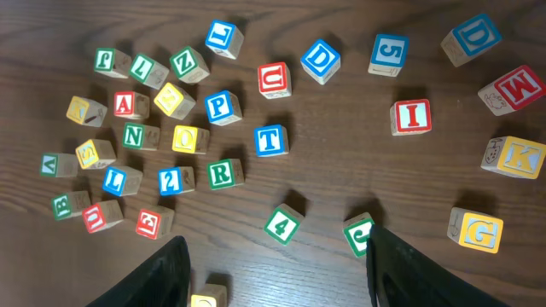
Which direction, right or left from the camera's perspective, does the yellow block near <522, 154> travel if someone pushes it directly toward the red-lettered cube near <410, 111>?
left

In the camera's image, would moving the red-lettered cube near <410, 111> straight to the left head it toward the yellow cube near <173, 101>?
yes

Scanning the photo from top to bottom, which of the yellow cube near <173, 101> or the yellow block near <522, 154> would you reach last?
the yellow block

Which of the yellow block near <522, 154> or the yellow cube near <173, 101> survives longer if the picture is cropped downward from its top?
the yellow block

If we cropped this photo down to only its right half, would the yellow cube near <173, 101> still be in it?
no

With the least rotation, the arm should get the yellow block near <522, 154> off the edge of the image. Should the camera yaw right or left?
left

